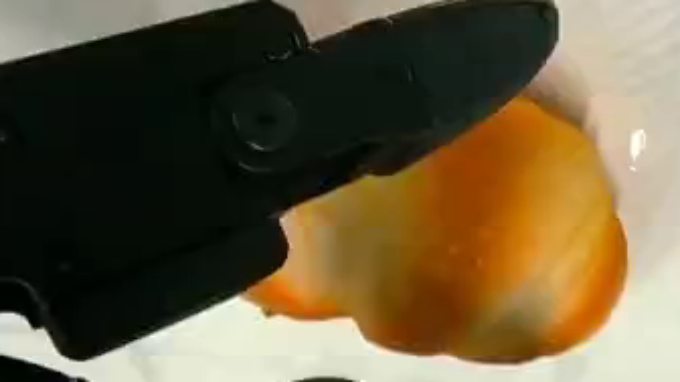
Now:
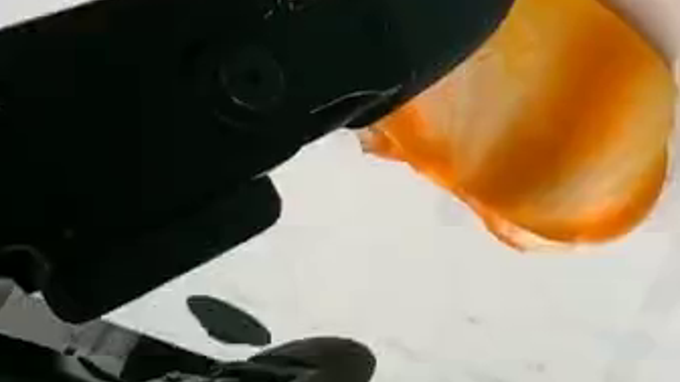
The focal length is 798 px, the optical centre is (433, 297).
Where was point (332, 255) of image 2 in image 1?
[208, 369]
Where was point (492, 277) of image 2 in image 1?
[388, 369]
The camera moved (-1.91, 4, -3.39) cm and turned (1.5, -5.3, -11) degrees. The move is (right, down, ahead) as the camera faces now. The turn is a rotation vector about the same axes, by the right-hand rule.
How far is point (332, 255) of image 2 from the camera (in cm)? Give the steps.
In image 1: (208, 369)
Lens distortion: small
Without the rotation = (208, 369) rotated by (-1.5, 5.3, 11) degrees = (274, 352)
Shift in y = 352 - 255 = 97 px
Pixels from centre = 352 - 297 = 55 px
Depth = (focal length × move down - pixels from centre × move ahead) / shift = (798 × 4 - 55 × (-3.39)) / 97 = (3192 - (-186.45)) / 97 = 3378.45 / 97 = 34.8 cm
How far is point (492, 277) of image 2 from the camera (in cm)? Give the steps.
In image 1: (388, 369)
Lens distortion: small
Without the rotation = (388, 369) rotated by (-1.5, 5.3, 11) degrees = (446, 387)
Shift in y = 387 - 277 = 110 px
Pixels from centre = 387 - 297 = 90 px
Depth = (focal length × move down - pixels from centre × move ahead) / shift = (798 × 4 - 90 × (-3.39)) / 110 = (3192 - (-305.1)) / 110 = 3497.1 / 110 = 31.8 cm
